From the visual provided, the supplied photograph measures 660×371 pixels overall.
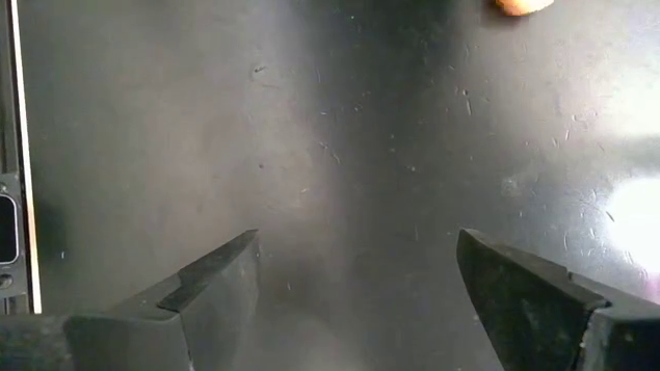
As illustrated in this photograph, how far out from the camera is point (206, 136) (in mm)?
244

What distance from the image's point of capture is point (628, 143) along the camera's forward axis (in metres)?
0.282

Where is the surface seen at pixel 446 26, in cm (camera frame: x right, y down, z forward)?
(9.9, -13.5, 28.3)

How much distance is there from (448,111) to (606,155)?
14.2cm

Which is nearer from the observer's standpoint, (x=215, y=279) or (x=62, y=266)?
(x=215, y=279)

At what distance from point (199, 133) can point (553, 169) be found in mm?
278

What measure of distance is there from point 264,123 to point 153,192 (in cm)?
9.1

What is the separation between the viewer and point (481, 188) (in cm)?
26.0

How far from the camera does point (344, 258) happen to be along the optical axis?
239mm

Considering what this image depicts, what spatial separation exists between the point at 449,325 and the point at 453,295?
21 millimetres

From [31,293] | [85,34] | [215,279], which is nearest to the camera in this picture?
[215,279]

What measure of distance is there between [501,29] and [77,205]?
0.357m

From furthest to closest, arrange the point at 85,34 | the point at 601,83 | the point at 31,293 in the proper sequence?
the point at 601,83
the point at 85,34
the point at 31,293

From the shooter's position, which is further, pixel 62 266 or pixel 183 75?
pixel 183 75

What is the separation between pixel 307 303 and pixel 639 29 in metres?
0.384

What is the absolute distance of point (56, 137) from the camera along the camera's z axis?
23.3 cm

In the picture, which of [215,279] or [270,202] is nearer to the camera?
[215,279]

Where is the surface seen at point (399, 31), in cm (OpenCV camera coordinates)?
(5.8, -12.7, 27.7)

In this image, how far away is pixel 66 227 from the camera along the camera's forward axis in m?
0.224

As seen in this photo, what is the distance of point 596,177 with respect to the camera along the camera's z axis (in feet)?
0.894

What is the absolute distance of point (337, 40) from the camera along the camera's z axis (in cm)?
27.0

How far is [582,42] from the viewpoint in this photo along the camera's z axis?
29.6 cm

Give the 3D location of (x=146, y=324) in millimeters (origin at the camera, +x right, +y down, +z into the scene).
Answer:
(-29, 22, 52)
